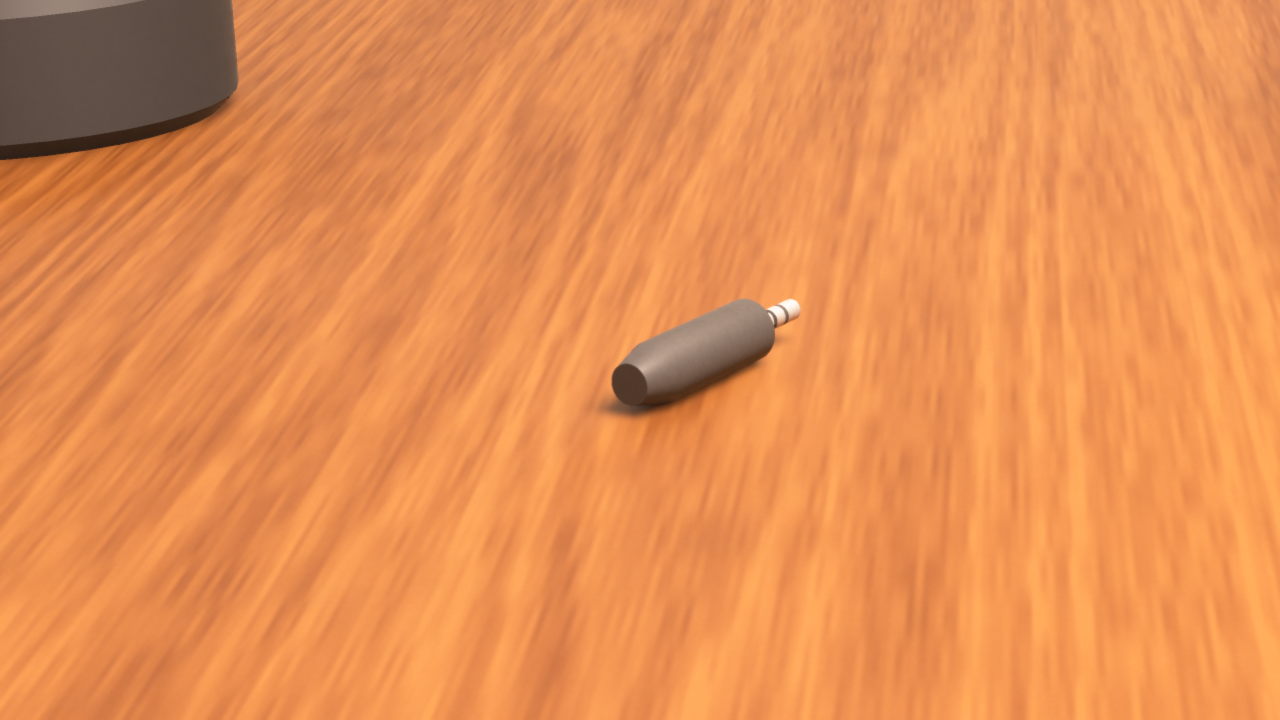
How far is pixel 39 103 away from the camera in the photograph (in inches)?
28.59

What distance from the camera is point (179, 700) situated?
423 millimetres

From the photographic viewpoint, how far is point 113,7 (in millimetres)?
729

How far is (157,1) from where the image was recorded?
29.01 inches

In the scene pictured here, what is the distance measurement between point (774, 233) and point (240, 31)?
0.880 feet

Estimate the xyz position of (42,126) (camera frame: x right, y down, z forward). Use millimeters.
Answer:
(-127, -50, 728)

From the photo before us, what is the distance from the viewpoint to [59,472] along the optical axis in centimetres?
51.6

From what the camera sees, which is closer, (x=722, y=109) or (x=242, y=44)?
(x=722, y=109)

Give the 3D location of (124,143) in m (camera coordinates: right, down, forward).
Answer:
(-0.112, -0.047, 0.741)

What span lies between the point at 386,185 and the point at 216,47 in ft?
0.286

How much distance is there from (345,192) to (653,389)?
175mm

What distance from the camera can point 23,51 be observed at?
28.44 inches

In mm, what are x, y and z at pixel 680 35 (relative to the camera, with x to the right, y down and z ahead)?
(10, -79, 831)

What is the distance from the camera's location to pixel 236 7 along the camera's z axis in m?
0.899

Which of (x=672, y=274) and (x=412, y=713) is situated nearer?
(x=412, y=713)

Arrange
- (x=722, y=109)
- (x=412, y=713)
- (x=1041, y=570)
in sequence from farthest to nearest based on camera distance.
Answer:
1. (x=722, y=109)
2. (x=1041, y=570)
3. (x=412, y=713)

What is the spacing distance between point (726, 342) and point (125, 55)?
0.780 feet

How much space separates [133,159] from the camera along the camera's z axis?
72.6 cm

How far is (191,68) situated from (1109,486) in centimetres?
32.1

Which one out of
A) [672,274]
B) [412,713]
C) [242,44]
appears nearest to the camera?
[412,713]

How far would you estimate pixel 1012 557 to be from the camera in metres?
0.459

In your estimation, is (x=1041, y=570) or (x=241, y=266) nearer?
(x=1041, y=570)

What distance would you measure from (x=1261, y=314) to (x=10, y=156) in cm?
29.1
